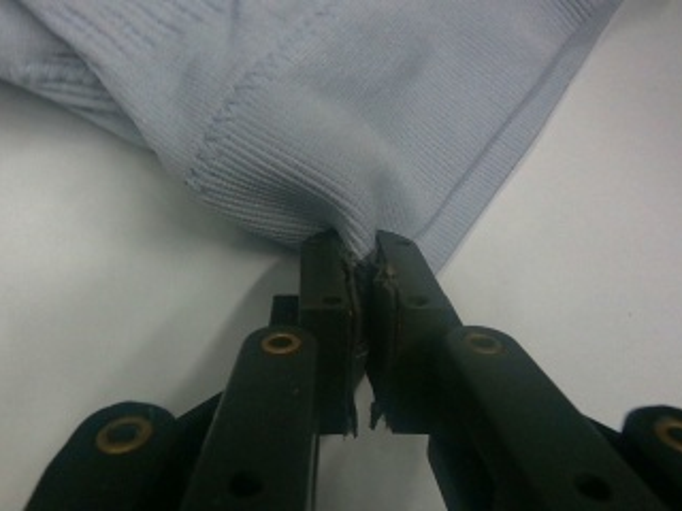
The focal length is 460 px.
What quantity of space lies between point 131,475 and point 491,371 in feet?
0.161

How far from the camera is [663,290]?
0.407 feet

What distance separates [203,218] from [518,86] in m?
0.090

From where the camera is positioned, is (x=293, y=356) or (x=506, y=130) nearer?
(x=293, y=356)

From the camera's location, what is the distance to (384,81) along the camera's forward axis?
4.16 inches

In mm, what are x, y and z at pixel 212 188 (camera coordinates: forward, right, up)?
(89, -25, 13)

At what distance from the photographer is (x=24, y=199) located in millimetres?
114

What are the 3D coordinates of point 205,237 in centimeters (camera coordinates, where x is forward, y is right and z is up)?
(11.6, -3.5, 0.5)

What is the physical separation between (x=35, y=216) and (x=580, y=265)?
0.141 m

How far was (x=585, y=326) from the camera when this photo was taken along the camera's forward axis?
11.8cm

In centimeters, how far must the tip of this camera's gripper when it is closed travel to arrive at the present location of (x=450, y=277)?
2.6

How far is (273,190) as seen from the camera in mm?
90

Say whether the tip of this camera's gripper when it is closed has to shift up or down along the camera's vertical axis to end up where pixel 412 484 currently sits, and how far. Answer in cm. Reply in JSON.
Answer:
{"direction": "down", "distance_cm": 4.3}

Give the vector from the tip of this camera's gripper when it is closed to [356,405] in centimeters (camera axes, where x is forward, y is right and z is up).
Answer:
(-2.3, 0.1, -2.2)

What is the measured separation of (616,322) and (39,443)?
139 mm

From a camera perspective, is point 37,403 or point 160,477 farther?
point 37,403

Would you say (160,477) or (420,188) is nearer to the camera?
(160,477)

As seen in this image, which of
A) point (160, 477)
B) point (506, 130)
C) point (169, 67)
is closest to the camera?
point (160, 477)

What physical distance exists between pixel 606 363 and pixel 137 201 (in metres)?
0.124

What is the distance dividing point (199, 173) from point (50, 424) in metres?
0.066

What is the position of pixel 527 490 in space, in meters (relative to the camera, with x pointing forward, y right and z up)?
(0.050, 0.020, -0.025)

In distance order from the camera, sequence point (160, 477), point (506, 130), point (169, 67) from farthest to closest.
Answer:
point (506, 130) → point (169, 67) → point (160, 477)

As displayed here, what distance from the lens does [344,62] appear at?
99 mm

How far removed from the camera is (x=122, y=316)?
10.7 cm

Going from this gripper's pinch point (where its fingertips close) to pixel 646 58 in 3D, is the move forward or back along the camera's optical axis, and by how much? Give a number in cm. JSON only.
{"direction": "forward", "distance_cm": 3.6}

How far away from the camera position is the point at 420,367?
7.8cm

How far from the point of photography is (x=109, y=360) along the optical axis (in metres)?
0.104
